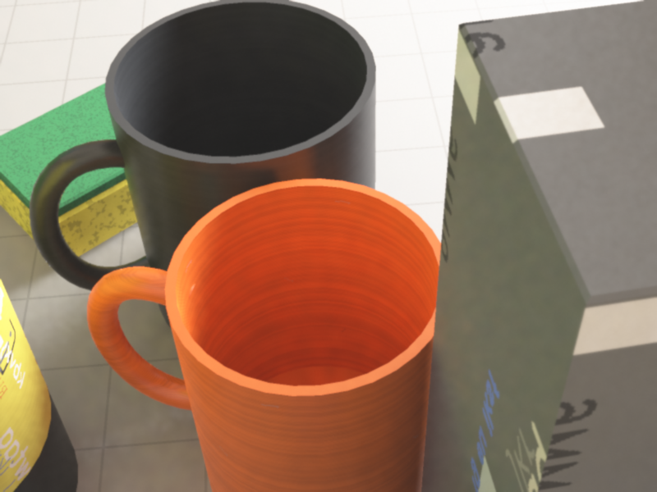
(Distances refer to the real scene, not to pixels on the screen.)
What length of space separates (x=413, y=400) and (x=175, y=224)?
106mm

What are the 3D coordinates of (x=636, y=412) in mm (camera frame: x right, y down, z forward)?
(51, 28, 158)

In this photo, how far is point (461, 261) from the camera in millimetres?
206

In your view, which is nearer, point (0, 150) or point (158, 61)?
point (158, 61)

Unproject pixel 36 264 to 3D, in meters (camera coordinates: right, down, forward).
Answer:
(-0.125, 0.008, 0.409)

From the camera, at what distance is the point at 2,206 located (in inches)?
16.90

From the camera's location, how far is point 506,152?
0.530 feet

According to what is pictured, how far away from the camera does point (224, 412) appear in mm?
259

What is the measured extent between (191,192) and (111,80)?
2.06 inches

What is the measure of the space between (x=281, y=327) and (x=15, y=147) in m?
0.155

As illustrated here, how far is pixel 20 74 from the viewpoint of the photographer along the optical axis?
0.502m

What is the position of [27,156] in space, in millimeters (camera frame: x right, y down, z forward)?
(-129, -38, 407)

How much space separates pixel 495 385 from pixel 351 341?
0.158 meters

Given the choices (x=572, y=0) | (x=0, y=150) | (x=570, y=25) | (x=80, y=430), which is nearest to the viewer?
(x=570, y=25)

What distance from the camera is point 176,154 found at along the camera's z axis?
0.969ft

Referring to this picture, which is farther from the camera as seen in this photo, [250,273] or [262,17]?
[262,17]

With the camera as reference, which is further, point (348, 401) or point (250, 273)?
point (250, 273)

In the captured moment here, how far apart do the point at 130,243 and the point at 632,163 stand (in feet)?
0.973

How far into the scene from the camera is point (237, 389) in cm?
24.6

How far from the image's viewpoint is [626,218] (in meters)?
0.143

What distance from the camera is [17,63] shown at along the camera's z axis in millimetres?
509

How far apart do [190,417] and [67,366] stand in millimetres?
56

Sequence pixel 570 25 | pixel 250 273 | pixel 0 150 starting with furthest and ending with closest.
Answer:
pixel 0 150 → pixel 250 273 → pixel 570 25
